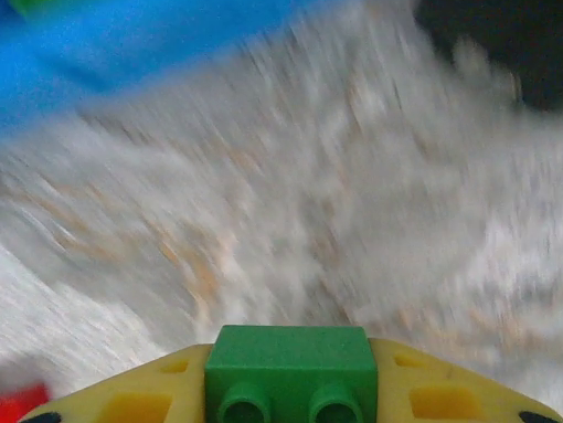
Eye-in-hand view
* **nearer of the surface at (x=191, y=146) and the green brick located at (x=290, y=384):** the green brick located at (x=290, y=384)
